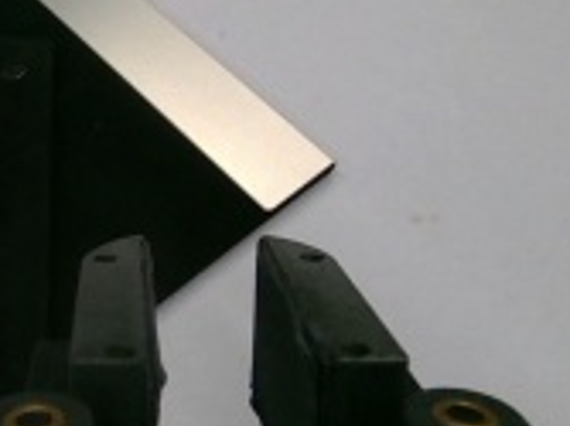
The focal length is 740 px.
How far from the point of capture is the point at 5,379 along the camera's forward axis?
0.180m

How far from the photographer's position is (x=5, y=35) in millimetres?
243

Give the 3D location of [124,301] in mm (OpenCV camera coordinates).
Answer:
(-19, 10, 85)

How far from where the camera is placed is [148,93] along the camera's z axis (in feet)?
0.788

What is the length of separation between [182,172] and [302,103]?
5.0 centimetres

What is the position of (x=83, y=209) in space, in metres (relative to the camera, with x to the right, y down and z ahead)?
(-0.059, -0.001, 0.213)

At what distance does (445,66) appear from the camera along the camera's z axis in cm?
26.8

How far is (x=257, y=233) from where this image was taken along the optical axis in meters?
0.223

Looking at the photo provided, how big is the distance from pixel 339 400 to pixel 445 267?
0.519ft

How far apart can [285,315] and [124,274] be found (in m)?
0.021

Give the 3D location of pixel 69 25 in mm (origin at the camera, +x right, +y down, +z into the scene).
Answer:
(-74, -65, 250)

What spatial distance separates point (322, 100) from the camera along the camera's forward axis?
0.253 metres

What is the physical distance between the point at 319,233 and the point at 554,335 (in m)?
0.070

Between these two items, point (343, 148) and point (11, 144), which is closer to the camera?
point (11, 144)

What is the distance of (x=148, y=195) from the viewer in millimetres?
219

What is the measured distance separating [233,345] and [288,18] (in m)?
0.124

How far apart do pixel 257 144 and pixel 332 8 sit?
0.069 m

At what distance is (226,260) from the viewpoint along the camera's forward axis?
21.7 centimetres

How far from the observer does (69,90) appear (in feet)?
0.771
